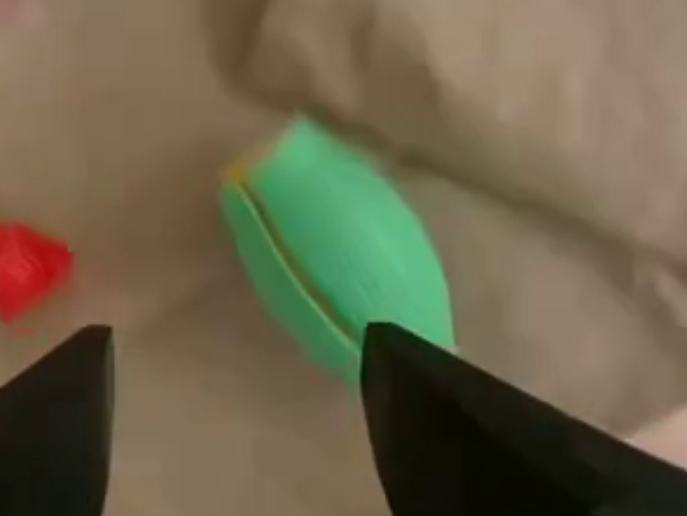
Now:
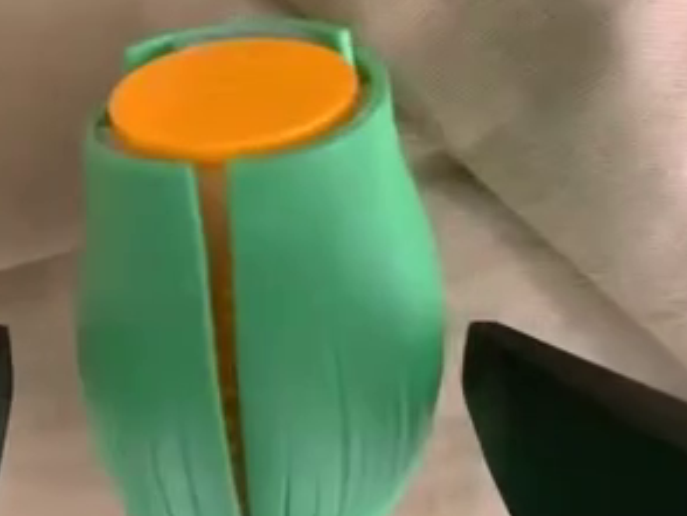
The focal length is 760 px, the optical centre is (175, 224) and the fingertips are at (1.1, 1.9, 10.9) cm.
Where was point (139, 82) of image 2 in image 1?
[230, 168]
